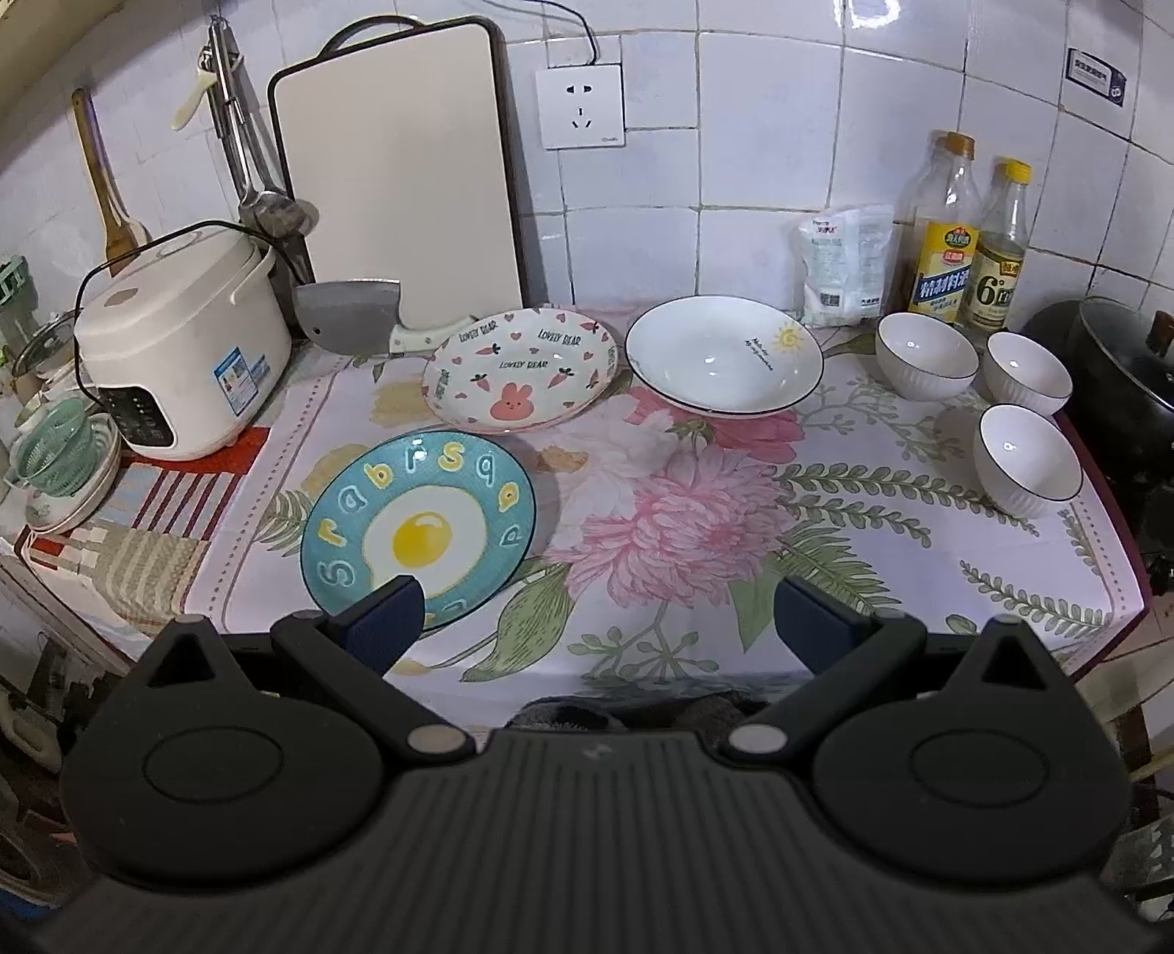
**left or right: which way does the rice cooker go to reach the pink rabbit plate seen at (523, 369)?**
right

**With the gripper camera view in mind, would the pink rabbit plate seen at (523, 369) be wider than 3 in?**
Yes

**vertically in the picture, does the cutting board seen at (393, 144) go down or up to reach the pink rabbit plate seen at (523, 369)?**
down

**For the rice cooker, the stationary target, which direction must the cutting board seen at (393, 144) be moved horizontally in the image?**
left

